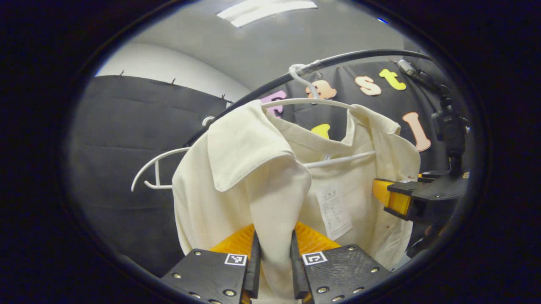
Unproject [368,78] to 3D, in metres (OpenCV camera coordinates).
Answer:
(0.753, -0.662, 0.665)

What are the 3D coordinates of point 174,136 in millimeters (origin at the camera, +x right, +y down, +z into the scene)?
(-662, -138, 756)

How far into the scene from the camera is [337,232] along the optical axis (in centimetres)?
14.4

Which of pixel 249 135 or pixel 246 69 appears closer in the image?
pixel 249 135

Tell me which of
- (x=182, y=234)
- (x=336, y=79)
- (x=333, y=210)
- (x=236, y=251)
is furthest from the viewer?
(x=336, y=79)

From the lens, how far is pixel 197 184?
0.113 metres

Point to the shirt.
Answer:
[253,177]

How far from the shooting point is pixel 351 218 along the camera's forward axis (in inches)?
6.12

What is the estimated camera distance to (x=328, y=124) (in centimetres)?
79.6

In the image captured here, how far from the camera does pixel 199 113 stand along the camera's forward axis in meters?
1.001

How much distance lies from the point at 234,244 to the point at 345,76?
1.223 meters

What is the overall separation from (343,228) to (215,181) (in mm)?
187

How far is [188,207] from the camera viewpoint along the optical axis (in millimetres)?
104

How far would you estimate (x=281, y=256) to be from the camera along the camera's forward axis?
0.078 m

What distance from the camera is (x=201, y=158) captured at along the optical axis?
0.411ft

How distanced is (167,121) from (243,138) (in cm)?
98.2

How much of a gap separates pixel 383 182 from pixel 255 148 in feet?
0.541

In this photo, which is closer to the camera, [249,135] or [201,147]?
[249,135]
